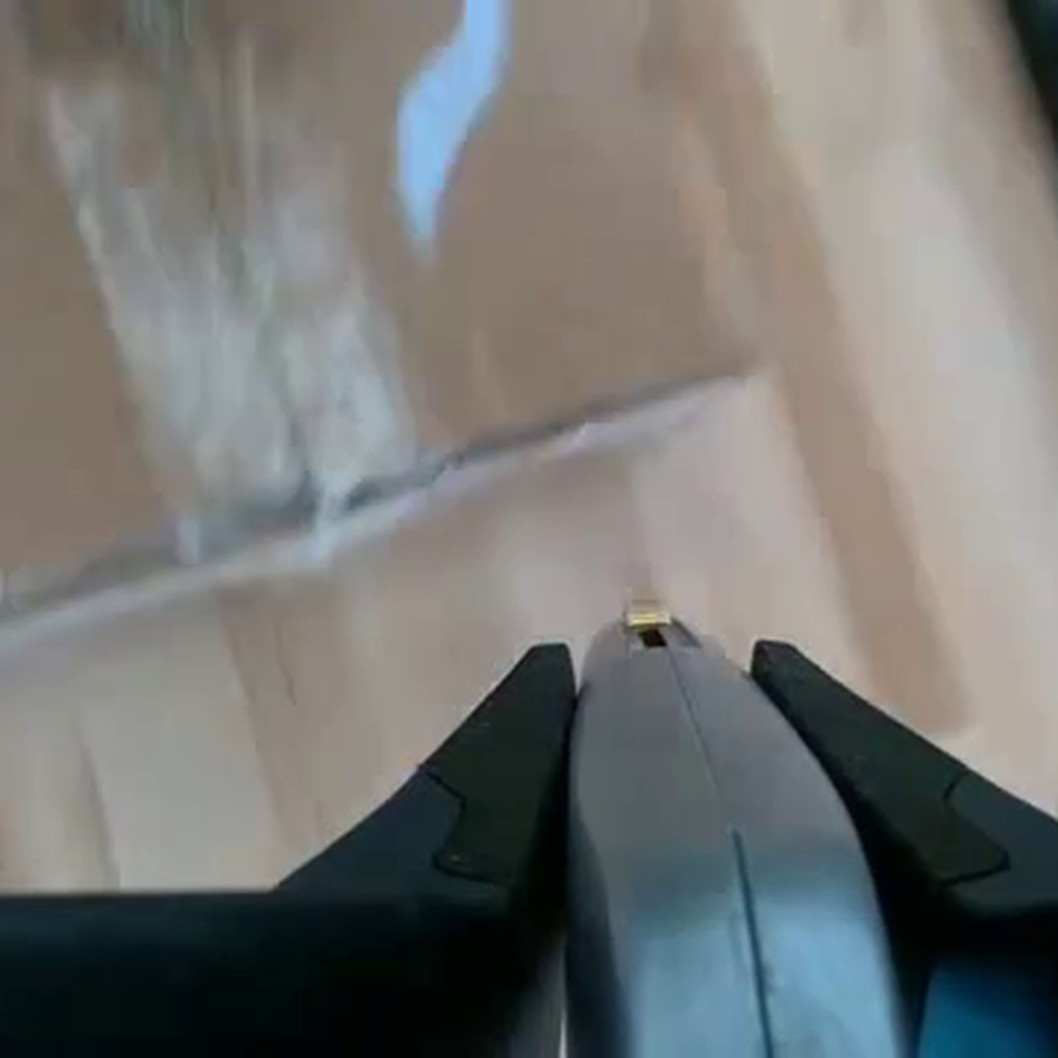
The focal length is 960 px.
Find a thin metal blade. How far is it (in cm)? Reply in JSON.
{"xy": [659, 827], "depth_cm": 6.5}
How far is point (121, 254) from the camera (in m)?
0.293
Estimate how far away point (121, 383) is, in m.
0.288
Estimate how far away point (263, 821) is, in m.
0.277
